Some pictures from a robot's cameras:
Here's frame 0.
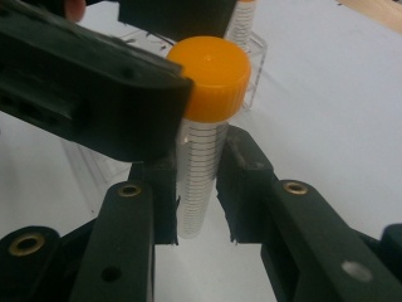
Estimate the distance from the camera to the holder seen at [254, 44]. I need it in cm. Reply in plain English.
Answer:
The holder seen at [254, 44] sits 21.4 cm from the camera.
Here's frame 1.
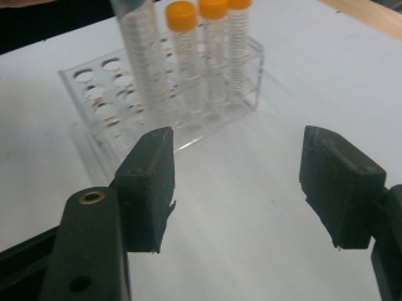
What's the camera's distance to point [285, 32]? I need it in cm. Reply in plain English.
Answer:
Measured from the camera, point [285, 32] is 36.4 cm away.
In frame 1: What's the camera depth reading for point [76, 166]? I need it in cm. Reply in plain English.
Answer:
The range from the camera to point [76, 166] is 26.0 cm.
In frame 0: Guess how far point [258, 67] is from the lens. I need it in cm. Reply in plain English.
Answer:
Point [258, 67] sits 23.1 cm from the camera.
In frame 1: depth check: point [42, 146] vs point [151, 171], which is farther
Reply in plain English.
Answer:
Given point [42, 146] and point [151, 171], the farther one from the lens is point [42, 146].
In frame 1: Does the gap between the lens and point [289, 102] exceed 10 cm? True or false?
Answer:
True.
